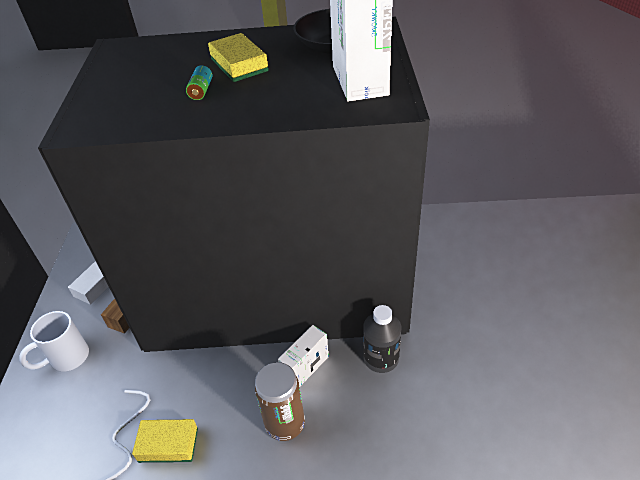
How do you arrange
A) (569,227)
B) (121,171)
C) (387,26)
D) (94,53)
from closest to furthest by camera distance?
(387,26) < (121,171) < (94,53) < (569,227)

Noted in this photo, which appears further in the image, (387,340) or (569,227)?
(569,227)

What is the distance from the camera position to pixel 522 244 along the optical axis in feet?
3.816

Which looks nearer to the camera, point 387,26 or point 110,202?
point 387,26

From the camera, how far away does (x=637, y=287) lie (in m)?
1.066

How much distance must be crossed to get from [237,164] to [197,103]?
0.110m

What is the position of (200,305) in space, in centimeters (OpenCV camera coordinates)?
(-20.3, 11.1, 93.7)

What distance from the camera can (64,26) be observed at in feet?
10.608

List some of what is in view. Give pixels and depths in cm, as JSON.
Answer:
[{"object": "sponge", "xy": [238, 57], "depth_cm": 79.0}, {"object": "cube", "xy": [115, 318], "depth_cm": 103.5}]

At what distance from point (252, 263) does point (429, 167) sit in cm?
159.8

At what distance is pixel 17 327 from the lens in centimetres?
130.1

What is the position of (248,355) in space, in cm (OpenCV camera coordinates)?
(-13.1, 21.1, 100.8)

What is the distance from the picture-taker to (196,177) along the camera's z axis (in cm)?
74.3

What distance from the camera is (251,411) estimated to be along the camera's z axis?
929mm

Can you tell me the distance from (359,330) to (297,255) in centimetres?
23.0

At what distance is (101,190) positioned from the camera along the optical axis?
752 millimetres

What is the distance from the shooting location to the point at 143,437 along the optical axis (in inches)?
34.39

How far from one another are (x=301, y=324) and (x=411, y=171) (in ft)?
1.228
